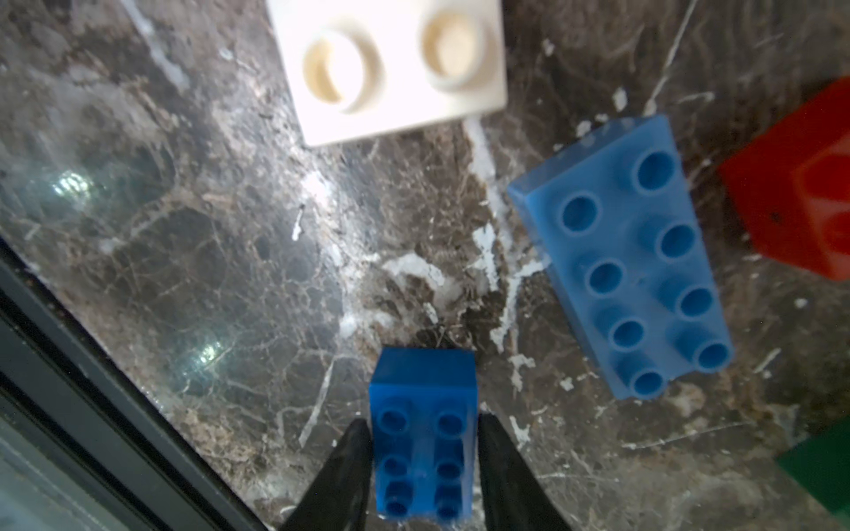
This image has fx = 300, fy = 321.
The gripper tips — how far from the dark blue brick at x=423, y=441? Roughly 0.6 cm
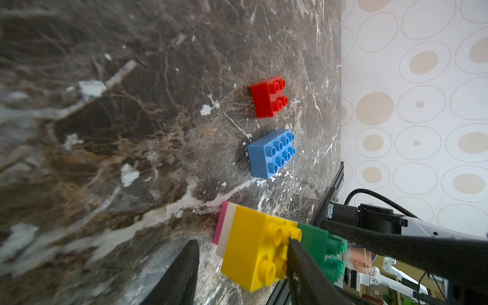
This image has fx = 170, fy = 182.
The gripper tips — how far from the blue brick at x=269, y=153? Roughly 8.3 cm
